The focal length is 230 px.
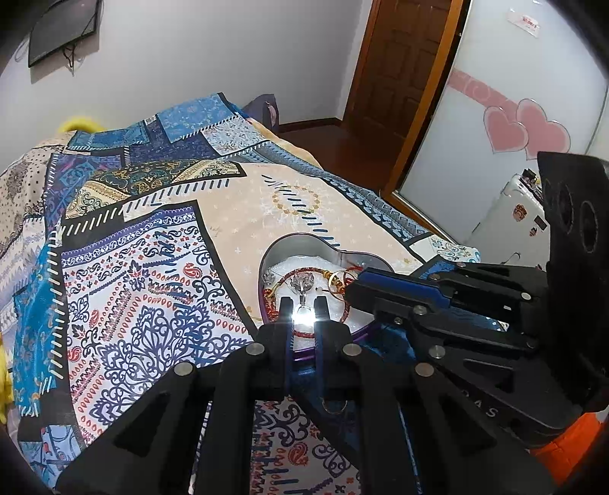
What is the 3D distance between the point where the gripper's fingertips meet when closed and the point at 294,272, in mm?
51

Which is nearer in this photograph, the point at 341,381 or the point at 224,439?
the point at 224,439

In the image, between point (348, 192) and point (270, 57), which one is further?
point (270, 57)

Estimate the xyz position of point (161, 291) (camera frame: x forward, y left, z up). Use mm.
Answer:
(163, 117, -37)

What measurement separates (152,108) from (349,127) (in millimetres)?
1628

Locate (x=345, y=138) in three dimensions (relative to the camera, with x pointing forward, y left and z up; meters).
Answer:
(1.874, -0.354, 0.931)

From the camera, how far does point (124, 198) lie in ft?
0.652

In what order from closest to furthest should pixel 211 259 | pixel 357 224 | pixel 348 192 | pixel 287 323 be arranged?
pixel 287 323
pixel 211 259
pixel 357 224
pixel 348 192

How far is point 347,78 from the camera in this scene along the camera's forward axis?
1.645m

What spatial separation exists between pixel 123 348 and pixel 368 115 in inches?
81.95

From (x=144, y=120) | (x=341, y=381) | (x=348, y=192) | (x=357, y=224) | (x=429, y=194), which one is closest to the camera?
(x=341, y=381)

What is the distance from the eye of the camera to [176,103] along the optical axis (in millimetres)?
995

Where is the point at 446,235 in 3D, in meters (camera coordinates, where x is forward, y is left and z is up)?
(1.082, -0.752, 0.056)

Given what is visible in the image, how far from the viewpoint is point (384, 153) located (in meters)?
1.753

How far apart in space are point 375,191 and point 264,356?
4.789ft

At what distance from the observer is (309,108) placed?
1.712 metres

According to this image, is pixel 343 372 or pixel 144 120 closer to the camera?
pixel 343 372

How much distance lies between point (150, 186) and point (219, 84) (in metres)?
1.287

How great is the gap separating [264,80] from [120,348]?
1640mm

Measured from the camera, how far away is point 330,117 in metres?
1.960

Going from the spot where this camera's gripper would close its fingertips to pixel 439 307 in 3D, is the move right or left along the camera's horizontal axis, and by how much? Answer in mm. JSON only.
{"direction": "right", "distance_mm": 67}

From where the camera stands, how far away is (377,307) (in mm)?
116

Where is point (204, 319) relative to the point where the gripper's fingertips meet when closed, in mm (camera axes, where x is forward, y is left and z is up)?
(28, 75, -21)

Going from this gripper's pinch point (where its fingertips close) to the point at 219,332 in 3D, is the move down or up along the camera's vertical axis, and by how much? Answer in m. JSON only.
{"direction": "down", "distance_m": 0.028}

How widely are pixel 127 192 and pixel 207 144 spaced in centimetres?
33.4

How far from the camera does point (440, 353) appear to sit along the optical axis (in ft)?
0.234

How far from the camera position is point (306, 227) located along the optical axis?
235 millimetres
